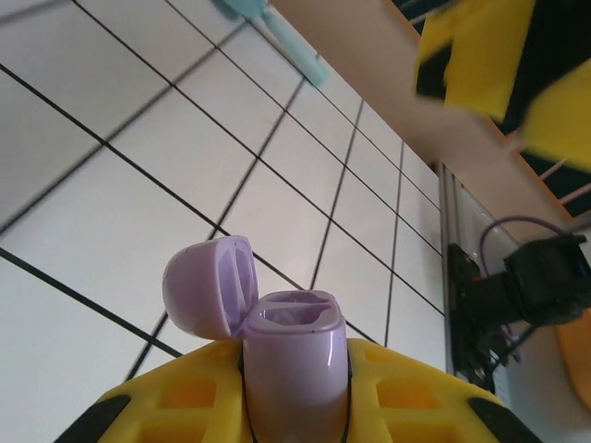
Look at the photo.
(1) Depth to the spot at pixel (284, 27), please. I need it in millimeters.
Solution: 466 mm
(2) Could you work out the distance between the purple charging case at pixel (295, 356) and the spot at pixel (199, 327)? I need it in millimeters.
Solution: 22 mm
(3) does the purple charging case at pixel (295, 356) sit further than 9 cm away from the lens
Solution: no
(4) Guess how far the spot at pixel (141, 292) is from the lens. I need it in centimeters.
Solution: 22.8 cm
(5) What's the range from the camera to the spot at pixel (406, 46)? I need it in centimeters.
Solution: 57.8 cm
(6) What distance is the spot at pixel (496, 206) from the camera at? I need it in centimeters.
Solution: 72.6 cm
